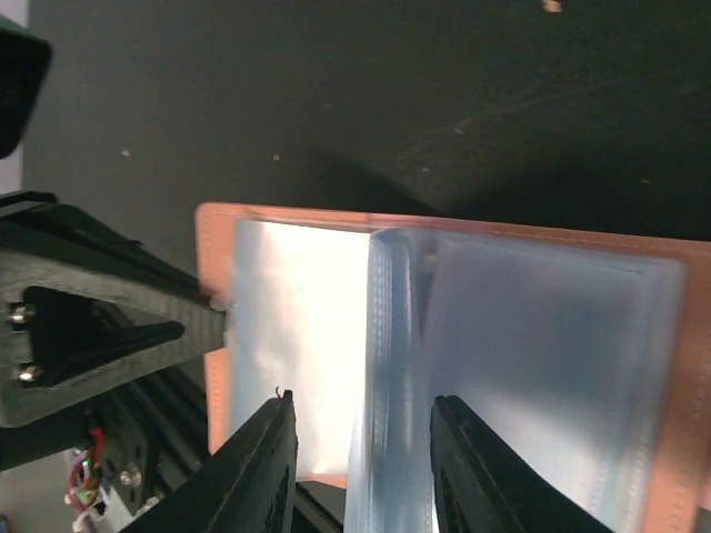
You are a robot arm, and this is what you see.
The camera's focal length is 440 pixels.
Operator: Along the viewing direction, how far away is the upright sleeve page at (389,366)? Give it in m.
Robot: approximately 0.120m
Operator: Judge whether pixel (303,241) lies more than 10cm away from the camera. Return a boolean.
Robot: true
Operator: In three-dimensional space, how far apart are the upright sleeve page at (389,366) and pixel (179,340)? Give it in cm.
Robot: approximately 7.6cm
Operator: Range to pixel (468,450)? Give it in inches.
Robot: approximately 2.6in
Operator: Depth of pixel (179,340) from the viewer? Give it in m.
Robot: approximately 0.150m
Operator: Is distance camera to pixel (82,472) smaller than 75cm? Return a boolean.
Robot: true
